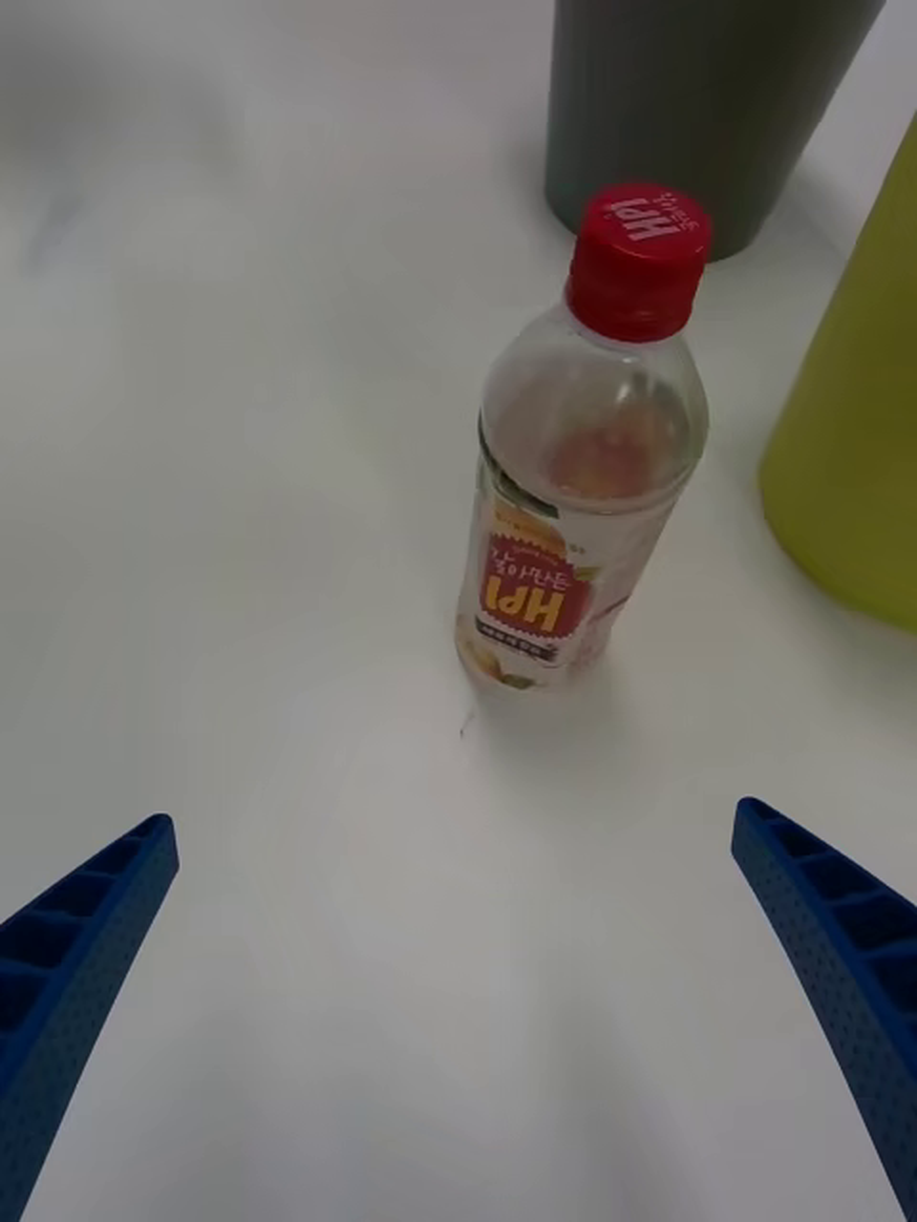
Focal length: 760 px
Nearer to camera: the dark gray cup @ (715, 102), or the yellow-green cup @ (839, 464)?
the yellow-green cup
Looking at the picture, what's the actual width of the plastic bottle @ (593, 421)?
62mm
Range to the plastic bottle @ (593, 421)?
195mm
